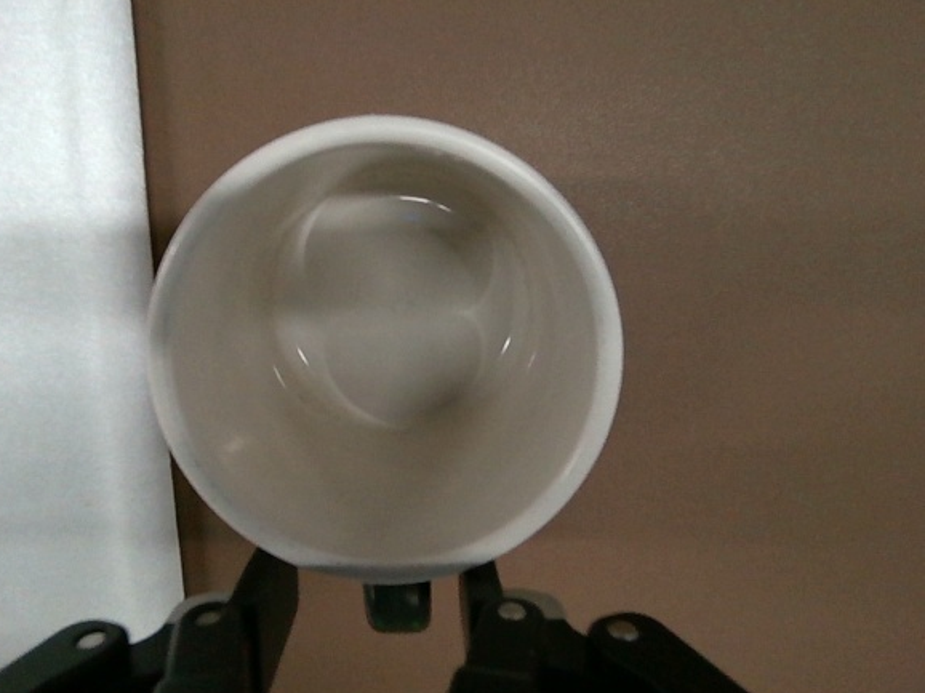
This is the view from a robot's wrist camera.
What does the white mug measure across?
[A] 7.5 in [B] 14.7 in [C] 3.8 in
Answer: C
